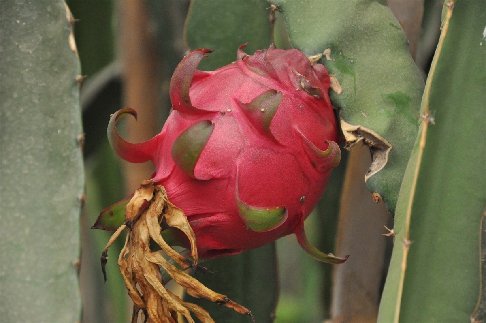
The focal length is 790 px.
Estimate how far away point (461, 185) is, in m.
0.295
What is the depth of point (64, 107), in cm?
36.6
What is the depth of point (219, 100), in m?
0.326
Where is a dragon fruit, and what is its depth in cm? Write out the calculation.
Location: (243, 148)
Edge pixels: (200, 257), (282, 50)
Apparent span = sqrt((282 - 200)**2 + (257 - 50)**2) = 223 px
Physical span ~ 9.0 cm
Depth = focal length * physical span / apparent span = 790 * 9.0 / 223 = 31.9 cm
